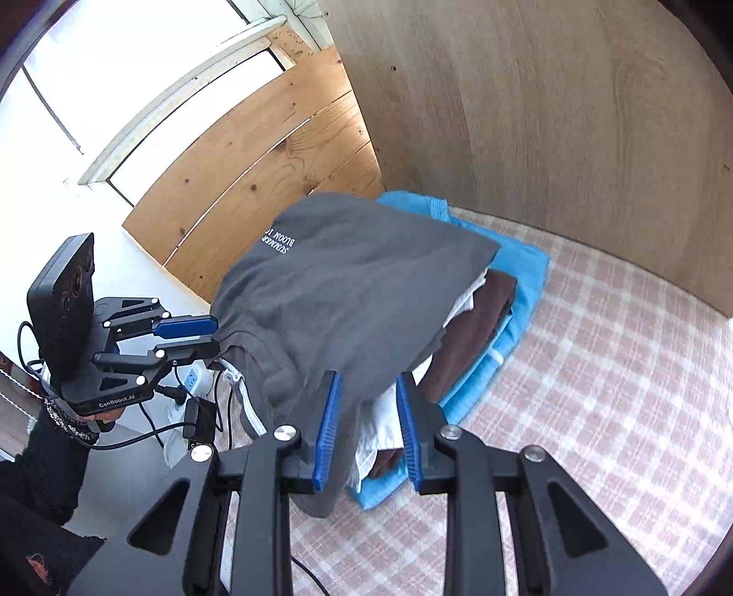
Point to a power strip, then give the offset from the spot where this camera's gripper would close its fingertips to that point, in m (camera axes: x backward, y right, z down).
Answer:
(193, 385), offset (-0.264, -0.290, 0.094)

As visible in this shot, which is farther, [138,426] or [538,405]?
[138,426]

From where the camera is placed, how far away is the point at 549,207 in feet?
0.813

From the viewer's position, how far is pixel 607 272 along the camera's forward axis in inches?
9.52

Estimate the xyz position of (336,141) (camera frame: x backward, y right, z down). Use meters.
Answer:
(-0.383, -0.048, -0.256)

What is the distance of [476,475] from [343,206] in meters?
0.238

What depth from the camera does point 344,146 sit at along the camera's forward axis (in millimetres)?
392

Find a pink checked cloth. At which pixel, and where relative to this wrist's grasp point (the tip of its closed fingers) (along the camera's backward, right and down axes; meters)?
(596, 390), offset (-0.066, 0.218, 0.043)

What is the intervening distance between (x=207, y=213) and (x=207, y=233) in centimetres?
3.0

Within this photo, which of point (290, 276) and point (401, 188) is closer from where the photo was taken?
point (290, 276)

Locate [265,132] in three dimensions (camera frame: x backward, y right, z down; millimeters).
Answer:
(-336, -147, -255)

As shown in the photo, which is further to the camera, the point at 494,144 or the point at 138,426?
the point at 138,426

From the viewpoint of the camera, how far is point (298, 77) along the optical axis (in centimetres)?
31.2

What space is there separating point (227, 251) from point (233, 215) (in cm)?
5.6

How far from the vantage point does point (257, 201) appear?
379 millimetres

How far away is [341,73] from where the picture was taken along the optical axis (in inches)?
12.94

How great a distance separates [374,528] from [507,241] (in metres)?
0.328

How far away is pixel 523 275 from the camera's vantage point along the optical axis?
10.17 inches

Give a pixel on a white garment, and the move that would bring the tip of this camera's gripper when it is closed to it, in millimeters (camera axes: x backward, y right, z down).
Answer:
[385,427], offset (-67, 13, 52)

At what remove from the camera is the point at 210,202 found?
0.343 metres
